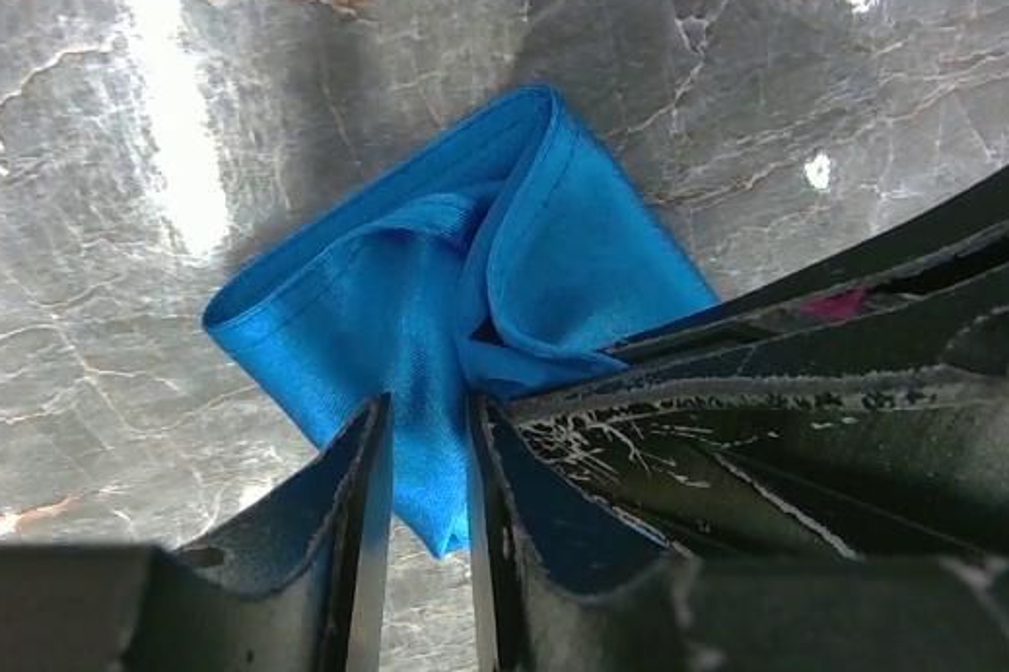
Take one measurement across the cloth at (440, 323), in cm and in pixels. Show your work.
True size ≈ 7.9 cm
Edge pixels: (316, 444), (611, 160)
Apparent size = √((611 - 316)² + (444 - 160)²) = 409 px
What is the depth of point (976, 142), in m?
0.160
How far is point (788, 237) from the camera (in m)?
0.166
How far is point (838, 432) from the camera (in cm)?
9.3
